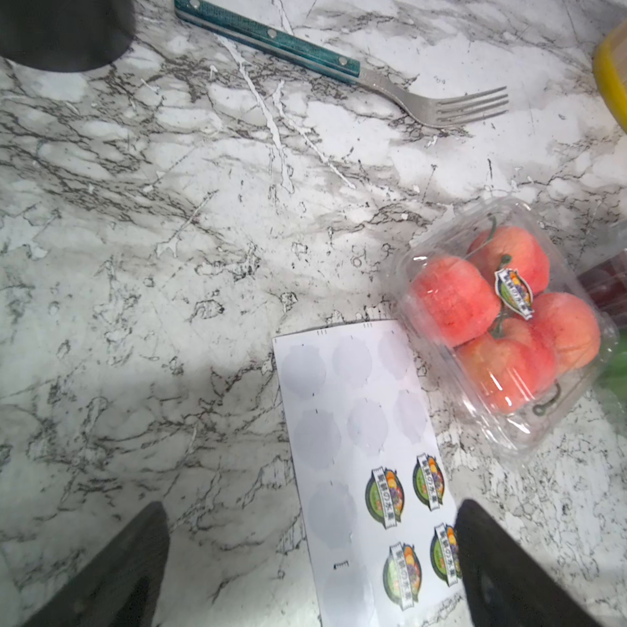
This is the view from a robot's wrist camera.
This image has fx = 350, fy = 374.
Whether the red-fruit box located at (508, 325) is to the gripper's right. yes
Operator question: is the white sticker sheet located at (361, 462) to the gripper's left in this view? no
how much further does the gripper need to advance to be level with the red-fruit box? approximately 7 centimeters
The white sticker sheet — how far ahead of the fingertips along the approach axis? approximately 5 centimeters
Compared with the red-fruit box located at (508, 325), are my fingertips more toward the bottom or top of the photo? bottom
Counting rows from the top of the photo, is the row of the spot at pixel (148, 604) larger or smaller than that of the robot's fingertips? larger
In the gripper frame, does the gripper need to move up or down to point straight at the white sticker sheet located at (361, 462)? down
